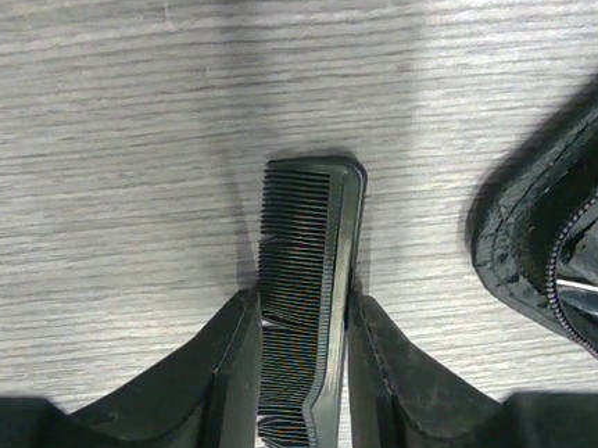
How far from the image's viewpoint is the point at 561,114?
122mm

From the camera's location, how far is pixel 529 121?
0.400 ft

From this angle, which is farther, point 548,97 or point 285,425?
point 285,425

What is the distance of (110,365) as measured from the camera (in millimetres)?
162

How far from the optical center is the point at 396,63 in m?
0.112

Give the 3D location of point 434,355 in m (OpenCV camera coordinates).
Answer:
(0.039, 0.037, 0.169)

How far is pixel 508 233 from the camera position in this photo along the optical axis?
13.1 centimetres

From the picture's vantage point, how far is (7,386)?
0.165 metres

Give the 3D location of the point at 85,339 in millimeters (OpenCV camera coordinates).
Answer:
(-55, 30, 155)

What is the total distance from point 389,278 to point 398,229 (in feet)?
0.051

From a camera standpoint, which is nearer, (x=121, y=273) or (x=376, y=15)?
(x=376, y=15)

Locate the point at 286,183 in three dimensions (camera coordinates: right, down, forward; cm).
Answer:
(-0.3, -0.8, 12.6)

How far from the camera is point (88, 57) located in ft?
0.353

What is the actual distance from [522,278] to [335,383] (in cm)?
5.2

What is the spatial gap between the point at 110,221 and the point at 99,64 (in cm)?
3.7

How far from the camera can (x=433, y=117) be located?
4.73 inches

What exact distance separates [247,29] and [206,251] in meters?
0.053

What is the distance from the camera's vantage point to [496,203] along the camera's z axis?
0.419 ft

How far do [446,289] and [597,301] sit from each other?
36 millimetres

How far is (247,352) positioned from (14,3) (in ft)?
0.231

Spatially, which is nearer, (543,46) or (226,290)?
(543,46)
